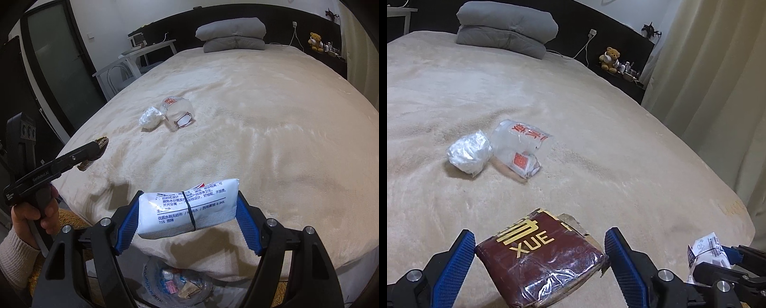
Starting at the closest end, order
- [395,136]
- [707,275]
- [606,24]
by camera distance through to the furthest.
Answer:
[707,275] < [395,136] < [606,24]

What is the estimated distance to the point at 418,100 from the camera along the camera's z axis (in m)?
0.343

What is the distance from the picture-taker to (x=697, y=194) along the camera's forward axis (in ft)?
1.668

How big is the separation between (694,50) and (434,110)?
82.68 inches

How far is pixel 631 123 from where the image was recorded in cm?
77.0

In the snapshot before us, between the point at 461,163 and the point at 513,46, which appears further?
the point at 513,46

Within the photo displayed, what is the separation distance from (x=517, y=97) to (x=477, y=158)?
0.323 meters

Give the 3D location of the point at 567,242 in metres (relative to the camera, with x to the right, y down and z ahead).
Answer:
(-0.004, 0.043, 0.101)

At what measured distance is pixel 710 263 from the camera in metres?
0.146

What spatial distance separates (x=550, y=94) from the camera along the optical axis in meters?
0.662

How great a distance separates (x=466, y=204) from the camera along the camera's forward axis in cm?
21.6

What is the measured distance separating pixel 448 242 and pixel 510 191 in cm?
10.9

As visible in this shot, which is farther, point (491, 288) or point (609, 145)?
point (609, 145)

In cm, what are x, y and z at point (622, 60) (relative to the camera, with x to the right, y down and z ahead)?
(52.2, -101.2, 217.8)

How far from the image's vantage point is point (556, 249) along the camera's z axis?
96 mm

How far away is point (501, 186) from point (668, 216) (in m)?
0.302

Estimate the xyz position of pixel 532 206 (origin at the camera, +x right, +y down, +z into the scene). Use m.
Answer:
(-0.053, 0.064, 0.256)

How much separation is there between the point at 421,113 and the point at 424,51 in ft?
2.302

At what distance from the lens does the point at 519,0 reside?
144.9 centimetres

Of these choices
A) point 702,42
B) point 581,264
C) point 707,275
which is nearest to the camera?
point 581,264

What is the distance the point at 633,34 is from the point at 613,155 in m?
2.130

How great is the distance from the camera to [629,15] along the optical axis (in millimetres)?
1952
